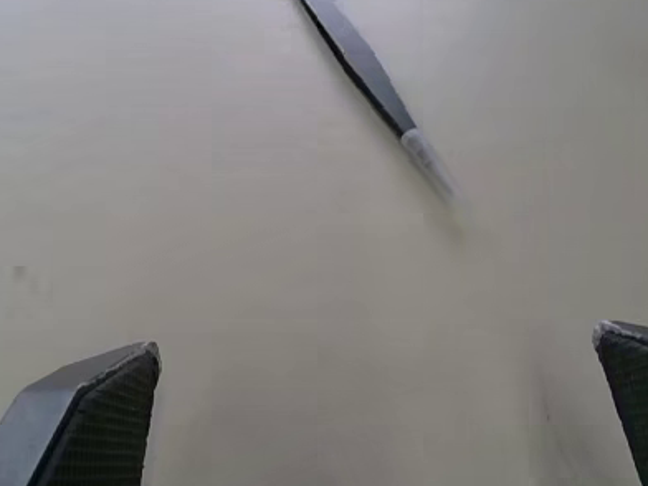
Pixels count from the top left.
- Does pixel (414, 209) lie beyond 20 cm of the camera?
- no
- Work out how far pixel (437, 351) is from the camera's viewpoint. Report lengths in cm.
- The depth is 12.3 cm.
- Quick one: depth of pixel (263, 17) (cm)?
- That's 19.9 cm.
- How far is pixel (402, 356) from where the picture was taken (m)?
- Approximately 0.122 m.
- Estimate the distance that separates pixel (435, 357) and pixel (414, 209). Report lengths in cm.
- Around 4.0 cm.
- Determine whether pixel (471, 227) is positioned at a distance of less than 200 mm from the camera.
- yes
